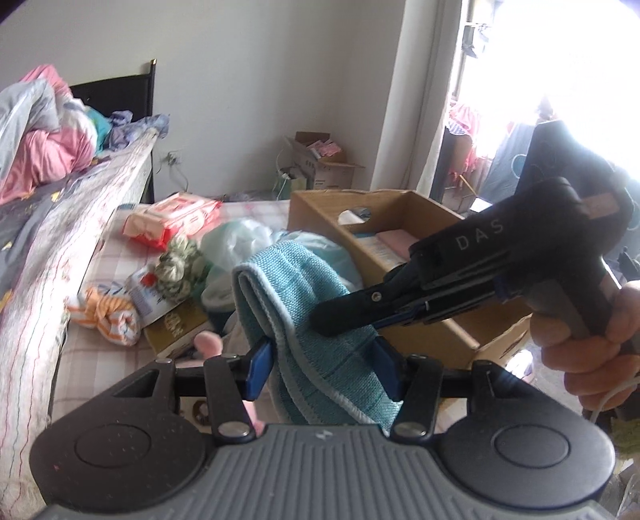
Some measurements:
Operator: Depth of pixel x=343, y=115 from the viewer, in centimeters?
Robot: Pixel x=343, y=115 sits about 189.1 cm away.
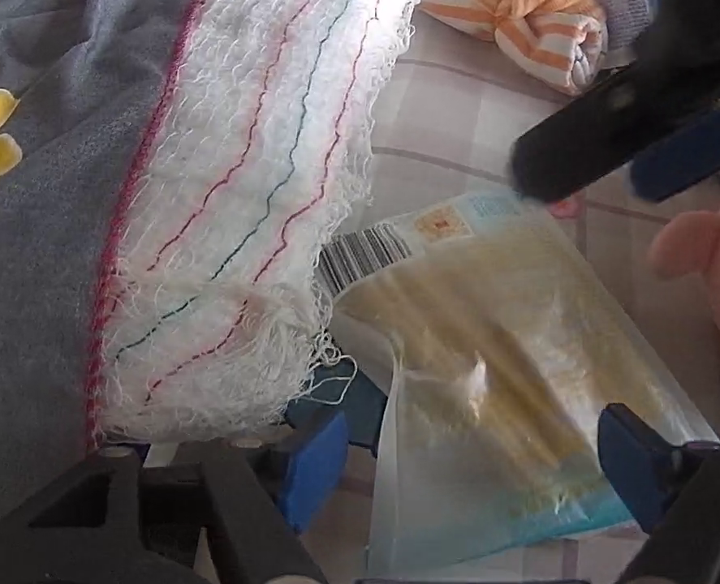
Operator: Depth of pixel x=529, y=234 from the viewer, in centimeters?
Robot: Pixel x=529, y=234 sits about 19.9 cm away.
